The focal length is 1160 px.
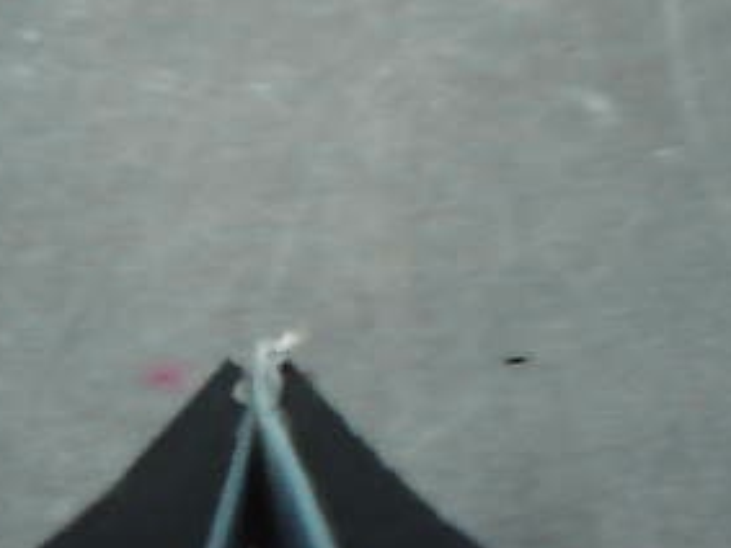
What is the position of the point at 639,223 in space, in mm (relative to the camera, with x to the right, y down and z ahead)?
(76, -14, 333)

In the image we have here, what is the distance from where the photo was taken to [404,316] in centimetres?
30.9

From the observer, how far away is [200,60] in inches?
16.21

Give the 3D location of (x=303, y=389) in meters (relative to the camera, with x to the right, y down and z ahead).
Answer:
(-0.006, 0.012, 0.119)

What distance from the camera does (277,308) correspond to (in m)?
0.314

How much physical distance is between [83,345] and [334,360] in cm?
6.7

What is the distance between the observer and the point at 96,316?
0.314m

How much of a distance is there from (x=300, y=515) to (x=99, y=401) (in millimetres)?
201

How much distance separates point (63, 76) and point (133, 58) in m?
0.026

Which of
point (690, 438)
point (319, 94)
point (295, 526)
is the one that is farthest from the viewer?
point (319, 94)

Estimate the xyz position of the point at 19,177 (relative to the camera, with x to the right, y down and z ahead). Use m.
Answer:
(-0.111, -0.031, 0.364)

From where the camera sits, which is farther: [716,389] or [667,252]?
[667,252]

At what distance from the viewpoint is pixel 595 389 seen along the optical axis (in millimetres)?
288

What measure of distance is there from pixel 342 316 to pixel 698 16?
19.3 centimetres

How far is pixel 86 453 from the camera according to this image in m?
0.280

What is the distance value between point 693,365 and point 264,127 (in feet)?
0.513

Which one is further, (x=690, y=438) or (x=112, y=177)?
(x=112, y=177)

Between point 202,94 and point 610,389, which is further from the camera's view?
point 202,94

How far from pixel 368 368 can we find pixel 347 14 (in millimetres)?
183

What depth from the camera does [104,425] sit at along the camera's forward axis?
286 millimetres

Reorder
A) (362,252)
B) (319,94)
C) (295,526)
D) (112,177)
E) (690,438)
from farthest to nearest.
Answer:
(319,94) → (112,177) → (362,252) → (690,438) → (295,526)

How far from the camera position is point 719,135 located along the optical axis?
362mm

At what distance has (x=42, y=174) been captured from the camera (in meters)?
0.363
